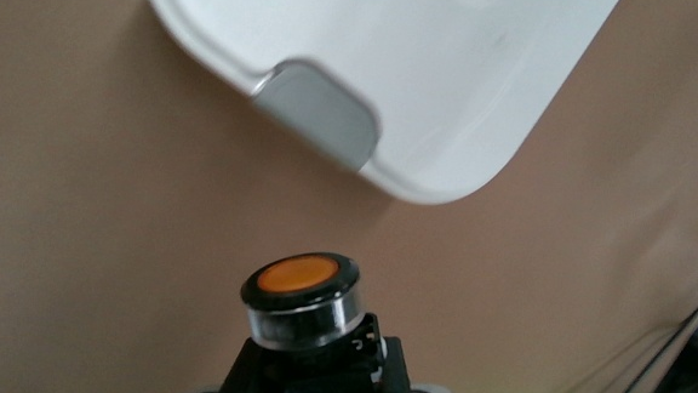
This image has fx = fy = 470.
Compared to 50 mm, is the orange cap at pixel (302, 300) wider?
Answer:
nope
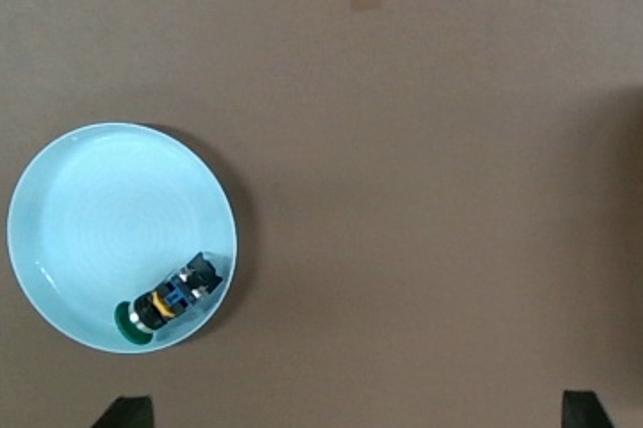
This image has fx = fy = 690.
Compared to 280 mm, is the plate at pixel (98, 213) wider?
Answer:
nope
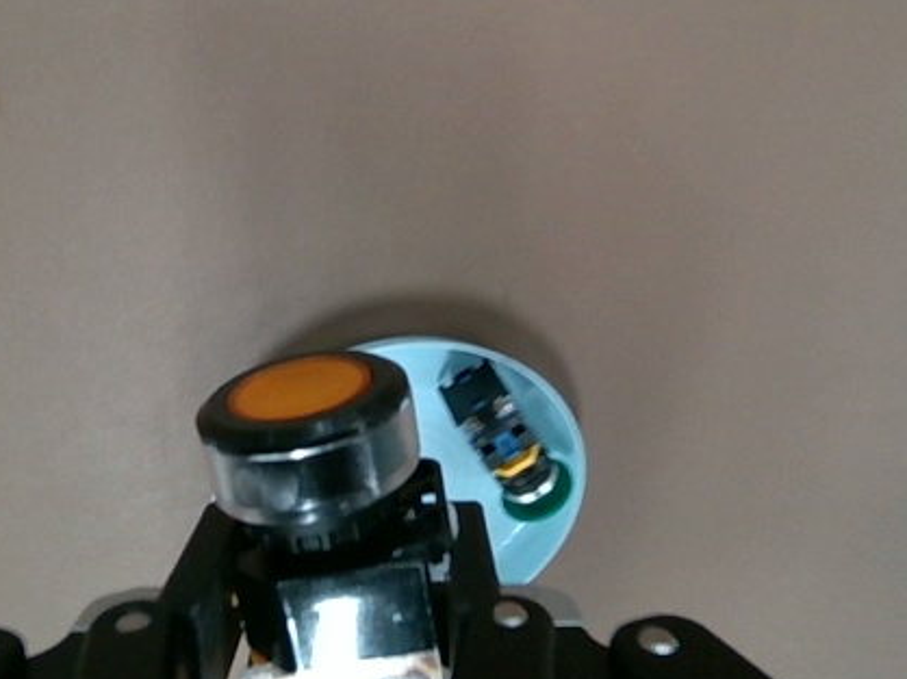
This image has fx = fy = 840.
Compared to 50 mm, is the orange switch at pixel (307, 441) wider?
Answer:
nope
